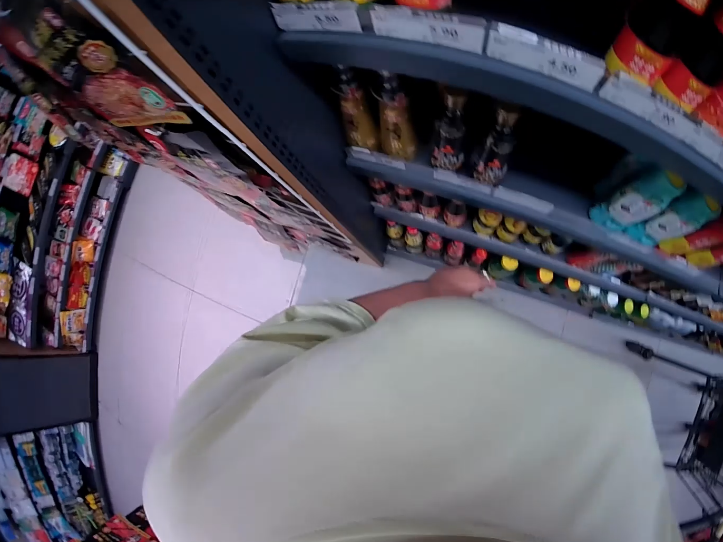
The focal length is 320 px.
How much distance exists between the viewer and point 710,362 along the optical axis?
87.0 centimetres

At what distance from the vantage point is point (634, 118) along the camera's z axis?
18.8cm

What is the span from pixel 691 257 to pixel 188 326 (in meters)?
2.193

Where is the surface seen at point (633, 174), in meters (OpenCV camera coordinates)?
(0.385, -0.141, 0.324)

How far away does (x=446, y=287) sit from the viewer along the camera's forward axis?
465mm

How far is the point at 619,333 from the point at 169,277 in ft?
8.034

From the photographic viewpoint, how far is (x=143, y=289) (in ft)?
5.859

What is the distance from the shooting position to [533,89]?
231 mm

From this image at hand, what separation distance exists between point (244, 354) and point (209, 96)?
22.8 cm

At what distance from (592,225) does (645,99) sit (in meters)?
0.362

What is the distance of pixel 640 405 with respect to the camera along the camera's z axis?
15.1 cm

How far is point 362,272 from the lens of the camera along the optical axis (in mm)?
1543

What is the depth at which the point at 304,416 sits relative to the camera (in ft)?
0.514

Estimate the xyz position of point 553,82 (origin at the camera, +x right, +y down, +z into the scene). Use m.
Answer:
(0.161, -0.168, 0.210)

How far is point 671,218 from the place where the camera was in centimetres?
32.3

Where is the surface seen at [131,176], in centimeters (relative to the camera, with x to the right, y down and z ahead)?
(-175.6, -66.7, 188.2)
